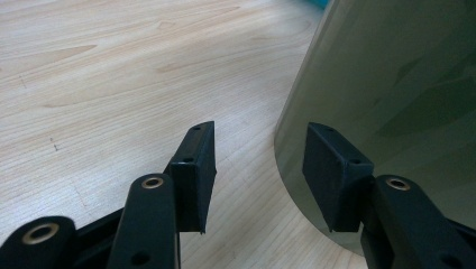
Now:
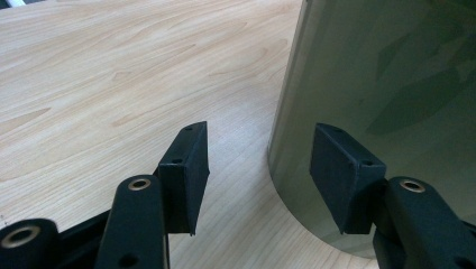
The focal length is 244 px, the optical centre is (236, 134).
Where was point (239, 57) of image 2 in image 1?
[283, 26]
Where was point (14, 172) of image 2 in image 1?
[62, 100]
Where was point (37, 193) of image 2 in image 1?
[84, 123]
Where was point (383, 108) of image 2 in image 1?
moved
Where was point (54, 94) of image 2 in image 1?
[100, 33]
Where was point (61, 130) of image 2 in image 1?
[106, 68]
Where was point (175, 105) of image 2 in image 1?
[219, 62]
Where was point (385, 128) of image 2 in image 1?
moved
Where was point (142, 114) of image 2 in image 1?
[186, 65]
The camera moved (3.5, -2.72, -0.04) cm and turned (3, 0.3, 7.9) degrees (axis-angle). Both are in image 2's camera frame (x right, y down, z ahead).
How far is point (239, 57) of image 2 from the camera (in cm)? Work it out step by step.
In image 1: (283, 26)
Lens distortion: small
Corrected for the turn = (283, 26) rotated by (-3, -0.3, -7.9) degrees = (267, 36)
Disparity in x = 267 - 239 = 28 px
Pixels from centre = 267 - 236 = 31 px
Depth = (focal length * move right - pixels from centre * move ahead) / disparity = (244 * 3.5 - 31 * (-0.04)) / 28 = (854 - (-1.24)) / 28 = 855.24 / 28 = 30.5 cm
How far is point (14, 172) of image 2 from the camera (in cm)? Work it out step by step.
In image 1: (62, 100)
Lens distortion: small
Corrected for the turn = (62, 100) rotated by (-3, -0.3, -7.9) degrees = (59, 137)
Disparity in x = 59 - 14 = 45 px
Pixels from centre = 59 - 236 = -177 px
Depth = (focal length * move right - pixels from centre * move ahead) / disparity = (244 * 3.5 - (-177) * (-0.04)) / 45 = (854 - 7.08) / 45 = 846.92 / 45 = 18.8 cm
